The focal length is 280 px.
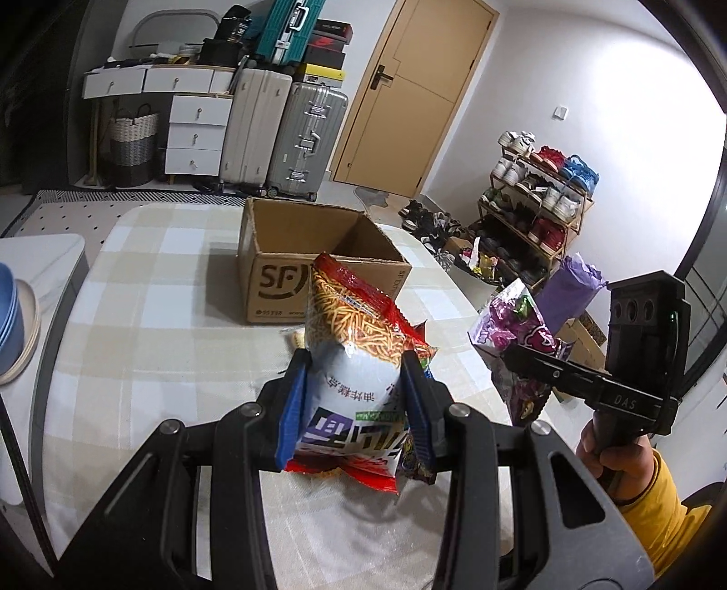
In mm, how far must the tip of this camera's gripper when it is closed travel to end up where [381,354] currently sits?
27

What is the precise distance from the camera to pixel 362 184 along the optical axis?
3138mm

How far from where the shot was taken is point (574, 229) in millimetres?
1598

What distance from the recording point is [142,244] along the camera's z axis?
0.444m

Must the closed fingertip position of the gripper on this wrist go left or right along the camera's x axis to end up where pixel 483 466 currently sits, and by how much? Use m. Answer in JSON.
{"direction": "right", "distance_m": 0.031}

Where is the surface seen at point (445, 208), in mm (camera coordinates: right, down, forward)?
(1064, -911, 3144)

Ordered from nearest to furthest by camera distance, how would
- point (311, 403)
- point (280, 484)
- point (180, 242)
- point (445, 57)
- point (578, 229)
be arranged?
point (311, 403)
point (280, 484)
point (180, 242)
point (578, 229)
point (445, 57)

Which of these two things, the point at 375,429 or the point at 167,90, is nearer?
the point at 375,429

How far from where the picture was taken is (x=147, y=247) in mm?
444

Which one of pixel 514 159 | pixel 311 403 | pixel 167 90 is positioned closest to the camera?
pixel 311 403

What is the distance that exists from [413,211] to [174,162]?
2261mm

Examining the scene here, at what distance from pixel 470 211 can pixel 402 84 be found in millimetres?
1600

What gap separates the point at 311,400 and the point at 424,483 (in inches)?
12.24

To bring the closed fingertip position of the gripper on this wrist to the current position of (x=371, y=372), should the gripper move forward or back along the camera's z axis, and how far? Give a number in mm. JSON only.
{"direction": "back", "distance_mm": 30}

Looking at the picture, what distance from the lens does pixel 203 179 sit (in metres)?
1.933

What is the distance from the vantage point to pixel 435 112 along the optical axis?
2759mm

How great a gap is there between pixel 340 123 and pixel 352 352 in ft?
7.250

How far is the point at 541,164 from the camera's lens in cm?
166.1

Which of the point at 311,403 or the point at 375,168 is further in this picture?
the point at 375,168

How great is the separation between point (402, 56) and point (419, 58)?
21.1 cm

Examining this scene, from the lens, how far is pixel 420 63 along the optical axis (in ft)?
7.469

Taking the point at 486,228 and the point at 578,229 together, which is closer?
the point at 578,229

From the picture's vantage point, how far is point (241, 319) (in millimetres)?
411

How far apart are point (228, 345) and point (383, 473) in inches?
12.62

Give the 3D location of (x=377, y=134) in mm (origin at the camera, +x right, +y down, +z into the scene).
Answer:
(234, -1671, 2767)

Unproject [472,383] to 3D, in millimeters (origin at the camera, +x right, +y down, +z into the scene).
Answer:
(216, 183, 465)

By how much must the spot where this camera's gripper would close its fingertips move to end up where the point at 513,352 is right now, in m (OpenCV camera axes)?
(0.155, 0.032, 0.108)
